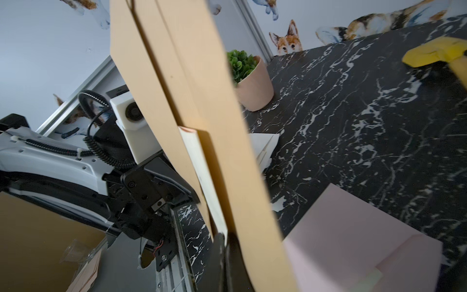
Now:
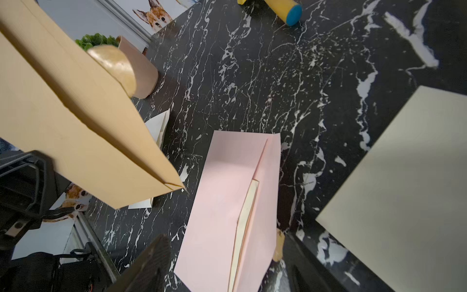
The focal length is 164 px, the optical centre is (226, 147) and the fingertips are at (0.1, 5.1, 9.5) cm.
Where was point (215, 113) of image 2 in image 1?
[336, 165]
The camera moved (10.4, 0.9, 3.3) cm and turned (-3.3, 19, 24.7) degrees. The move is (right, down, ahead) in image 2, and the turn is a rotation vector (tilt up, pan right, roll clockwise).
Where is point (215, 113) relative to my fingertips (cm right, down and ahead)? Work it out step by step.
Same point in image 1: (336, 165)
Lens distortion: small
With the camera's turn undone = (336, 165) rotated by (3.3, -19, -24.7) degrees = (267, 123)
Shift in x = 267 - 215 = 52 px
Pixels from centre = 267 - 226 = 41 px
Depth = (focal length * move right - pixels from centre * move ahead) / shift = (164 * 10.4 - 41 * 3.3) / 52 = (1705.6 - 135.3) / 52 = 1570.3 / 52 = 30.2 cm
Right of the camera ≈ -2.1 cm
Down from the camera ≈ -6.0 cm
From the fingertips = (right, down, depth) - fingertips = (-2.1, -6.0, 30.2) - (0.1, 5.1, 9.5) = (-2.2, -11.1, 20.7) cm
Between the fingers? no
